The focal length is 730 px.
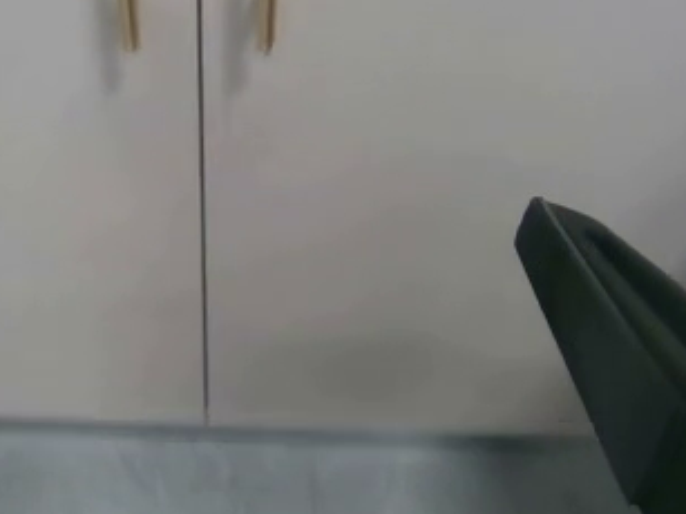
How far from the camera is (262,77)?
1.520 feet

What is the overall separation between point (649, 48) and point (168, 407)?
495 mm

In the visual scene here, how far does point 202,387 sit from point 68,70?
1.138ft

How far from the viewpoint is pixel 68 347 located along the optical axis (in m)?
0.62

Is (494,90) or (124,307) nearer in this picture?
(494,90)

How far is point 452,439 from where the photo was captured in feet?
2.91

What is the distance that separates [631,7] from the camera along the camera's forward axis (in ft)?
1.55

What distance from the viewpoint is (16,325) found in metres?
0.59

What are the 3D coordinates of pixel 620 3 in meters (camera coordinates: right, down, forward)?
(0.158, -0.149, 0.468)

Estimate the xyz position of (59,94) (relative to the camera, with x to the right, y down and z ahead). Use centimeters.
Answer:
(-18.4, -10.6, 44.9)

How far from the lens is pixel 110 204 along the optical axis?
0.52 meters

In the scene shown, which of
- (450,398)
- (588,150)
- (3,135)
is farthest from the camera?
(450,398)

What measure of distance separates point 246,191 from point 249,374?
219 millimetres

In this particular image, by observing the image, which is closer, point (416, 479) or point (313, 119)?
point (313, 119)

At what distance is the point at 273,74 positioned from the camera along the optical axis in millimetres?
463

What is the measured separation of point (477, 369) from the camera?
711mm

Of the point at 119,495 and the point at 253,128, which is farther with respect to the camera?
the point at 119,495

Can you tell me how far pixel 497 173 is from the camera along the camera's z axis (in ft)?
1.79

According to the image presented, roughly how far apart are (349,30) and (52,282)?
30.6 cm

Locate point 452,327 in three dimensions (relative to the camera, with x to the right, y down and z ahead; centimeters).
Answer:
(8.9, 6.1, 66.4)

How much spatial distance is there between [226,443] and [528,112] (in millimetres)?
509

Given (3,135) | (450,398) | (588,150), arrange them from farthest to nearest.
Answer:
(450,398) > (588,150) > (3,135)

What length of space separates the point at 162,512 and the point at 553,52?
0.59 meters
